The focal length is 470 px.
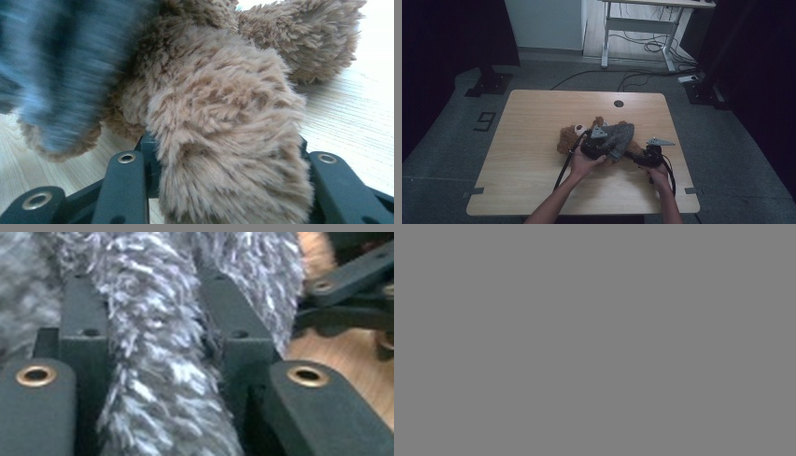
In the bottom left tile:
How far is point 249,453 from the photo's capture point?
83 mm

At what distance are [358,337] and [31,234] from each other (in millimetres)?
225

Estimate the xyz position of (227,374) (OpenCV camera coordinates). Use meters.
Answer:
(0.005, 0.005, 0.085)

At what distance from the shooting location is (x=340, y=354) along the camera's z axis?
282 mm

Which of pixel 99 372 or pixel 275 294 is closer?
pixel 99 372

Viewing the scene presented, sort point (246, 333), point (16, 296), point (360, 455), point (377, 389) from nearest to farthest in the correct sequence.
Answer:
point (360, 455) → point (246, 333) → point (16, 296) → point (377, 389)

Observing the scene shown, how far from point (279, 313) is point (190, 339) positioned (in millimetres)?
39

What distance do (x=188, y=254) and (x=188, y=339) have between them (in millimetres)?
25

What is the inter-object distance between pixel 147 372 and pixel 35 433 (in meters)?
0.023

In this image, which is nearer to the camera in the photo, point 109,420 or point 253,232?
point 109,420

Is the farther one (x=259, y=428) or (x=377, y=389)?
(x=377, y=389)

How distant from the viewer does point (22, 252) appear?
0.366 feet

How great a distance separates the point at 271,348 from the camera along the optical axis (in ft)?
0.278

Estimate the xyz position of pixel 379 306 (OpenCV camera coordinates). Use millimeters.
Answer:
(63, -13, 177)

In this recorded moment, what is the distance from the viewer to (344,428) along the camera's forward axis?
0.067 meters

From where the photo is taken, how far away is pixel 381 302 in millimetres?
176

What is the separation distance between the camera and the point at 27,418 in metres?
0.063

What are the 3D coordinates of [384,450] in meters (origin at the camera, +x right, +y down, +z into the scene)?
(0.023, 0.013, 0.064)

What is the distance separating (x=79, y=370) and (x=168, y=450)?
21 mm

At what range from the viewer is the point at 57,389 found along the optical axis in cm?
6.9

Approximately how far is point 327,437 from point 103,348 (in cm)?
3.7

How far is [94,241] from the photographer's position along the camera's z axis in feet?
0.320

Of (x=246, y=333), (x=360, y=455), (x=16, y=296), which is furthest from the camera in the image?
(x=16, y=296)
